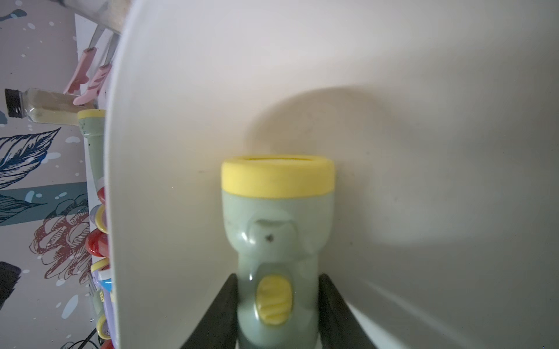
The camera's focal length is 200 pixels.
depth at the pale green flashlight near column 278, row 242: 0.063 m
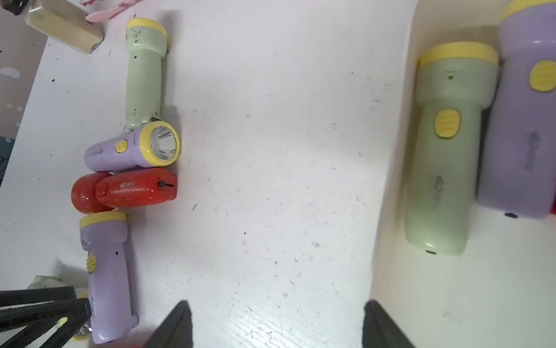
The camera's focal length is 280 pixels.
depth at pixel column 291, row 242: 0.251 m
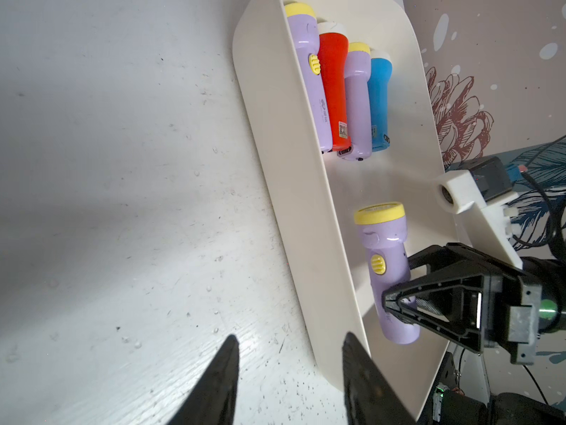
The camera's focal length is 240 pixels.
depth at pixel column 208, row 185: 0.185 m
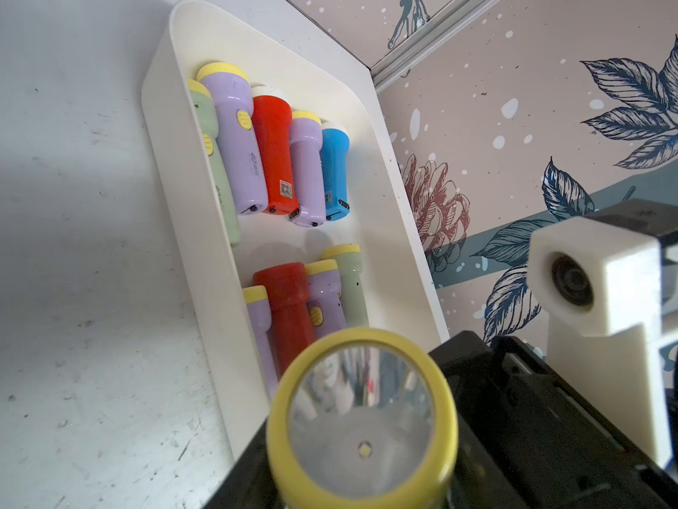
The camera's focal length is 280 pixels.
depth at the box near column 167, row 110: 0.201 m
